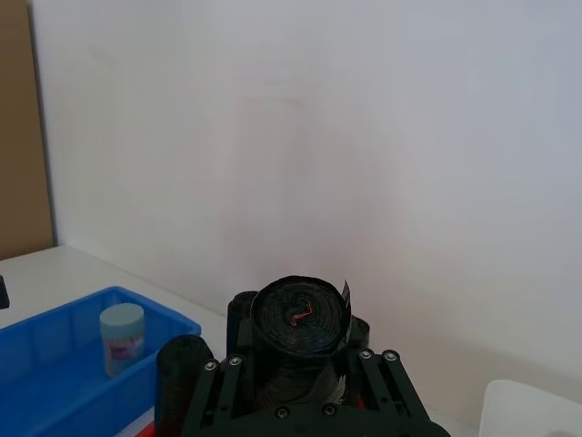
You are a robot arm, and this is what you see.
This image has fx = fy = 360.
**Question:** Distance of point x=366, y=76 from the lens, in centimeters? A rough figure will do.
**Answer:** 41cm

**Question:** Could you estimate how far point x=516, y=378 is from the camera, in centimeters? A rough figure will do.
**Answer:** 39cm

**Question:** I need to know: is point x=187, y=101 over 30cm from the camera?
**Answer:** yep

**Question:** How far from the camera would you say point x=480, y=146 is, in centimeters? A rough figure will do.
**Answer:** 36cm

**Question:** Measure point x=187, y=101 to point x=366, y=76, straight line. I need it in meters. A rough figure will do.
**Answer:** 0.28m

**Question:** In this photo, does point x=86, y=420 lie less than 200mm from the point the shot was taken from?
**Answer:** nope

